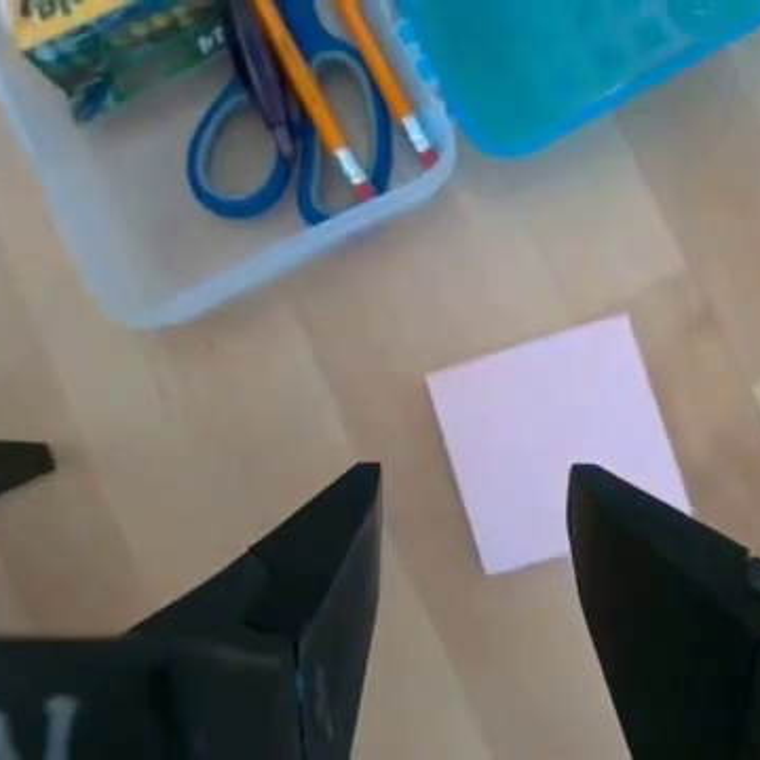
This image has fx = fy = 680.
Is the yellow-green crayon box located at (x=98, y=47) neither right of the centre nor in the exact middle of the photo?

Yes.

Suppose the right side of the image were blacked out. Would the part of the yellow-green crayon box located at (x=98, y=47) be hidden?

No.

